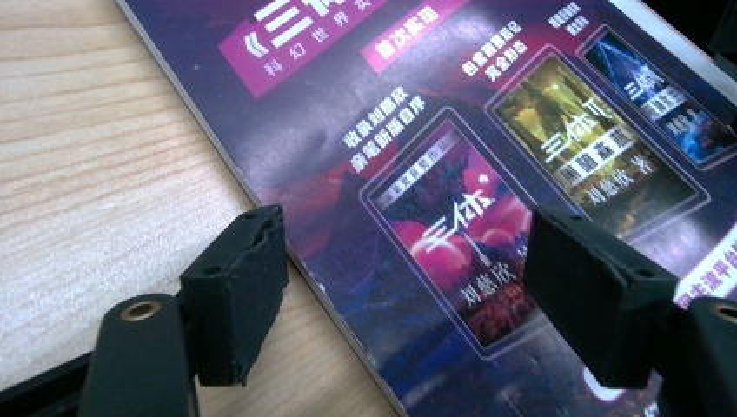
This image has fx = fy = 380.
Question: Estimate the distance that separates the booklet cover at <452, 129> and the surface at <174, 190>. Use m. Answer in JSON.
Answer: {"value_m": 0.081}

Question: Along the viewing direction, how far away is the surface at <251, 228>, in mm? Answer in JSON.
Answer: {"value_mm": 78}

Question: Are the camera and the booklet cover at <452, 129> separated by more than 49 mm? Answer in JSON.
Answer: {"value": true}

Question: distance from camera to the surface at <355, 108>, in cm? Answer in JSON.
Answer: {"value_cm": 10.5}

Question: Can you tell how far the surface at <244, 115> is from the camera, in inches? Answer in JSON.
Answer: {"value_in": 4.5}

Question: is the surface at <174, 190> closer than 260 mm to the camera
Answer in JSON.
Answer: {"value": true}

